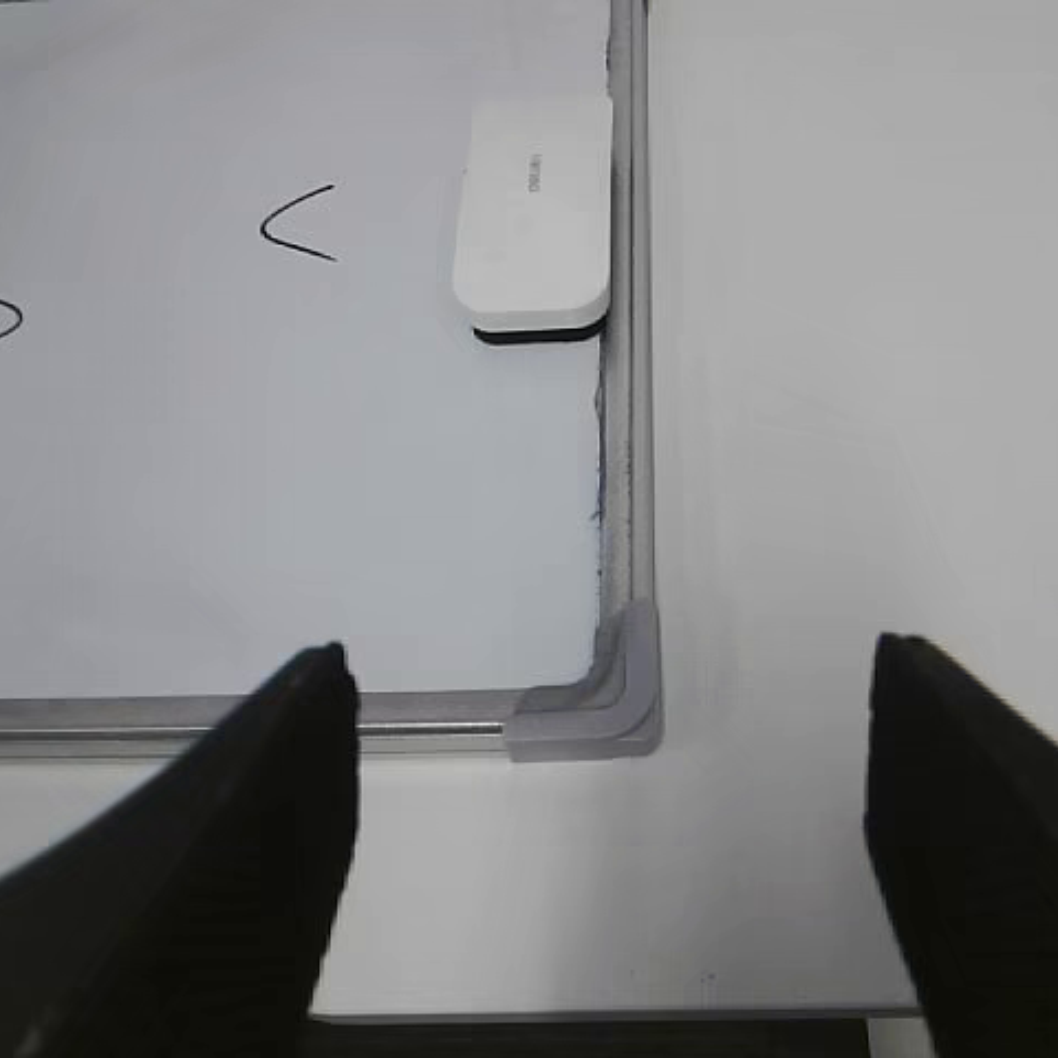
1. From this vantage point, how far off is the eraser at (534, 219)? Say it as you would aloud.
forty-two centimetres
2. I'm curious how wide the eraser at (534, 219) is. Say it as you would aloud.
six centimetres
